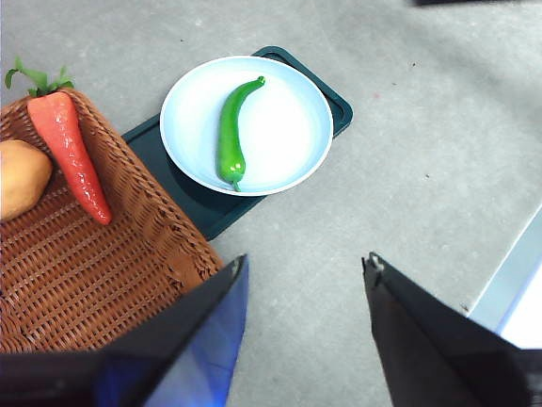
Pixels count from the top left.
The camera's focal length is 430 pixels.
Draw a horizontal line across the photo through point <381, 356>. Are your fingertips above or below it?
Above.
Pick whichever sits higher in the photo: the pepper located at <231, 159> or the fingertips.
The pepper located at <231, 159>.
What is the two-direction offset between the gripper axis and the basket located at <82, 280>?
21.2 cm to the left, 15.6 cm down.
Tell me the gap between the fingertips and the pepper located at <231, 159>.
Around 34.9 cm.
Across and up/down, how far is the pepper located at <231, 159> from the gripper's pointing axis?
8.4 cm to the left, 6.7 cm down.
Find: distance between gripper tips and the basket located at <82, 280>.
Around 35.6 cm.
